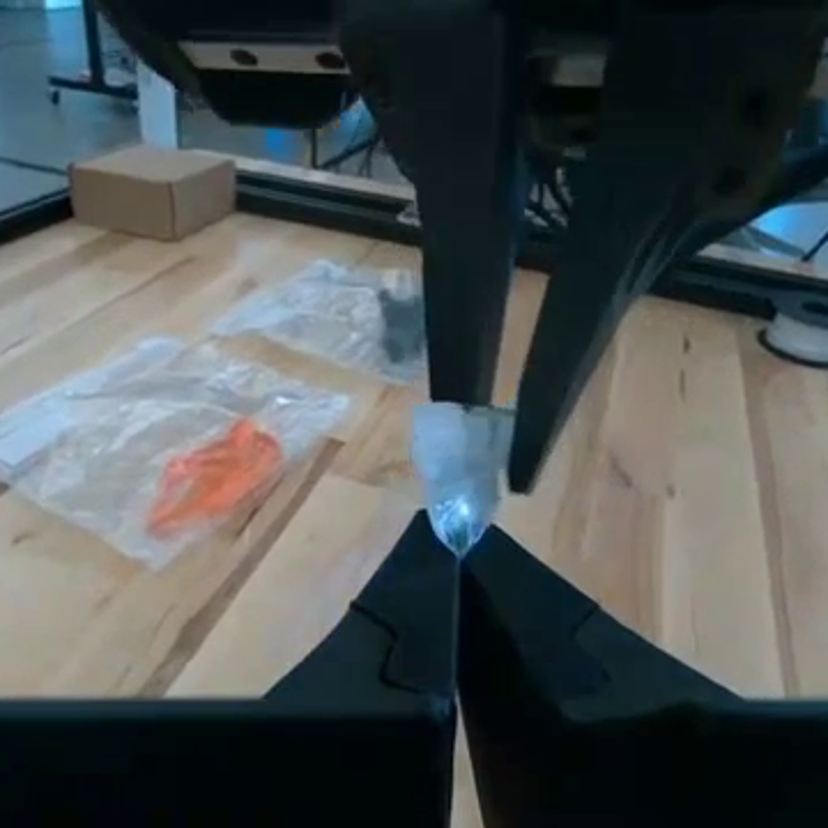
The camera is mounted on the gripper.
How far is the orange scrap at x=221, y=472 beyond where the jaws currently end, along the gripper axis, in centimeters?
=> 24.7 centimeters ahead.
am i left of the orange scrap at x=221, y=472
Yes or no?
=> No
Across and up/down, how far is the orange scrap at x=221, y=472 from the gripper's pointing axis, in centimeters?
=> Move 9.2 centimeters to the left and 9.7 centimeters down.
